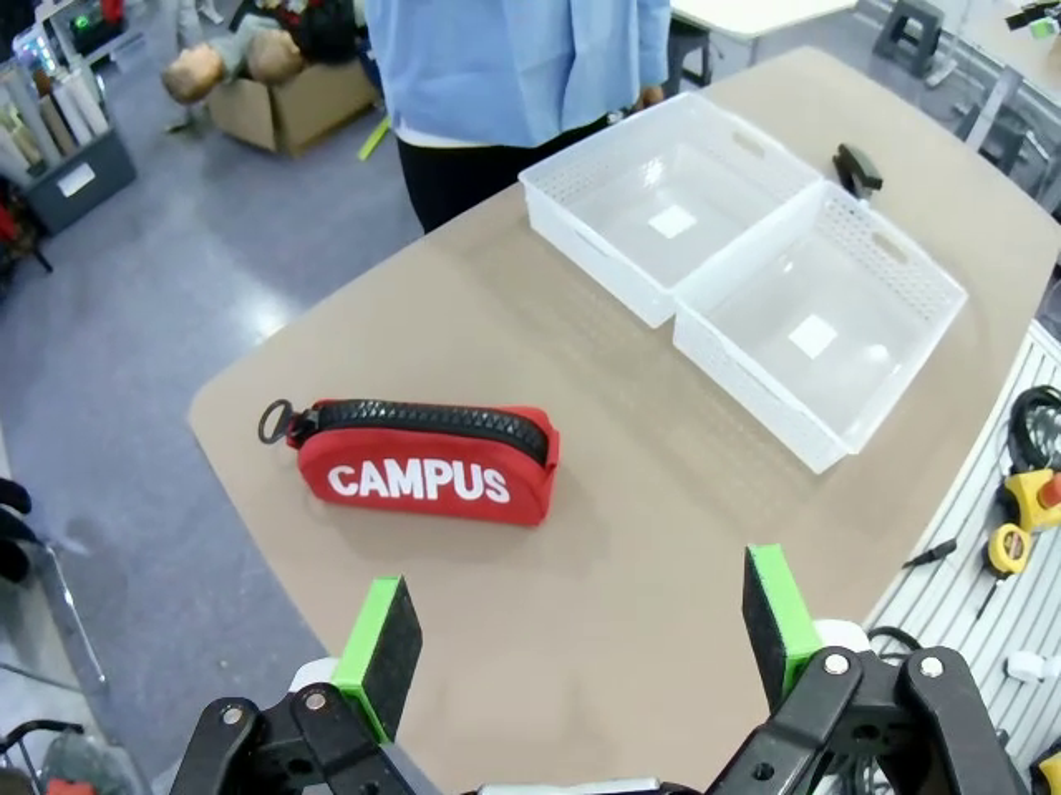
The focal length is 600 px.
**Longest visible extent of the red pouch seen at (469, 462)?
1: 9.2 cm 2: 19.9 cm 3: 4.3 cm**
2

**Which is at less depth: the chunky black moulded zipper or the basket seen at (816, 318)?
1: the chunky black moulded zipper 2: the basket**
1

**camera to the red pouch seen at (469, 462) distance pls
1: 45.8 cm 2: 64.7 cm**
1

